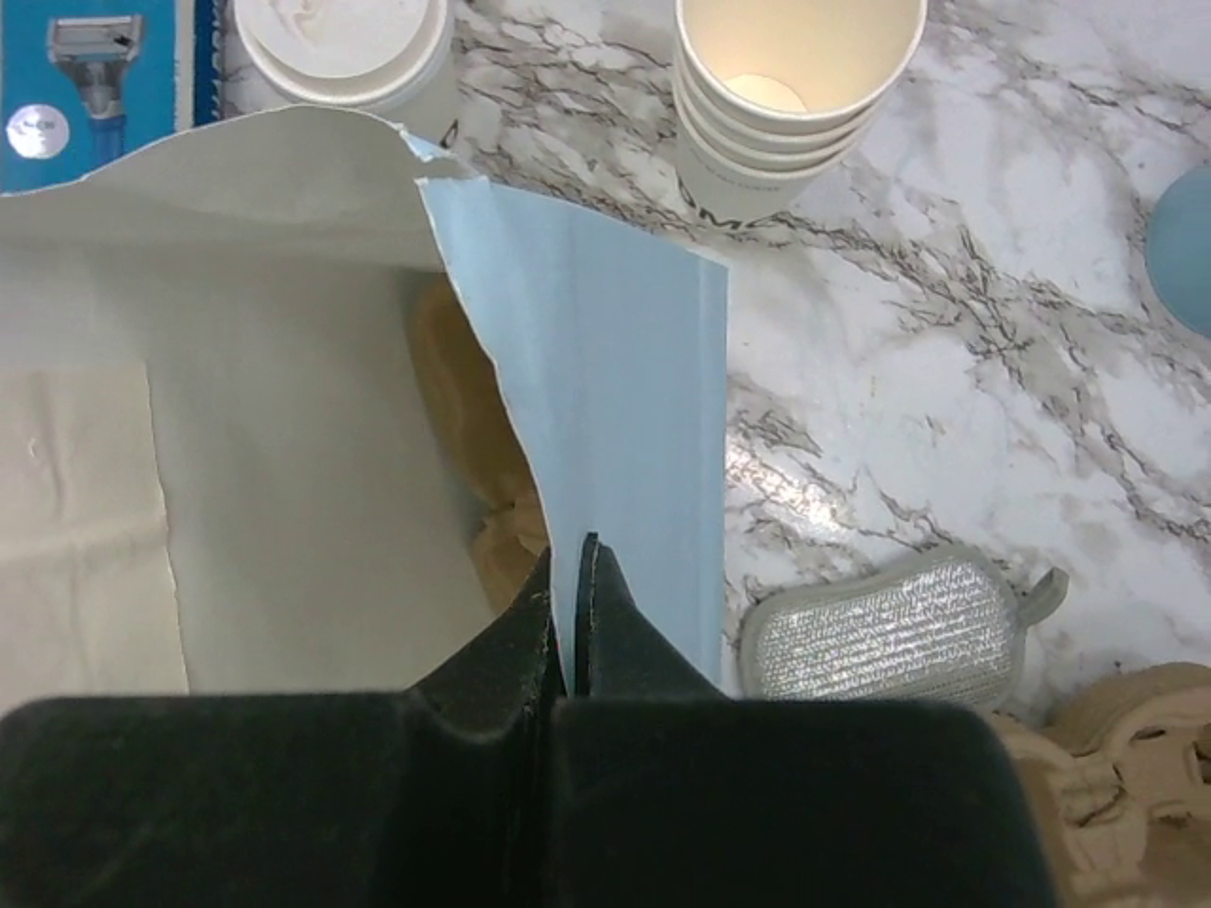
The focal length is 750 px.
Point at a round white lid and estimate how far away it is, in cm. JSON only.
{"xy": [330, 38], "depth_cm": 30.0}
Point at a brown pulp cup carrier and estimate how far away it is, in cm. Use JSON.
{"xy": [1117, 776], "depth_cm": 34.0}
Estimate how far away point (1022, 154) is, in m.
0.42
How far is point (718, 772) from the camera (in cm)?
3.1
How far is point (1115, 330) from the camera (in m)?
0.42
